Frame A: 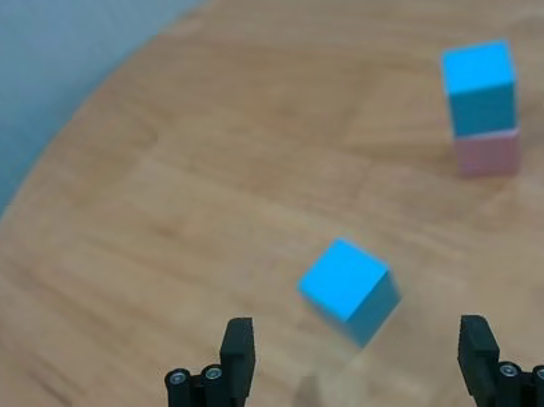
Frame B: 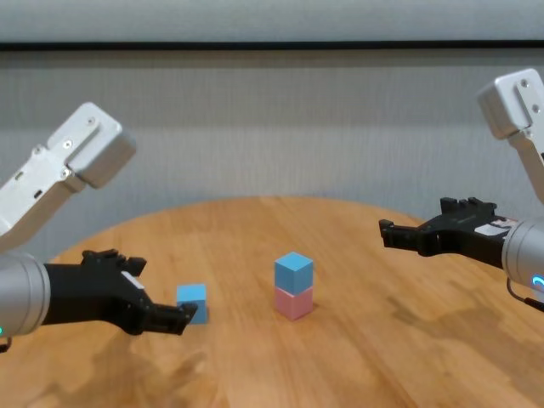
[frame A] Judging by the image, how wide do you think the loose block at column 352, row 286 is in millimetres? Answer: 42 mm
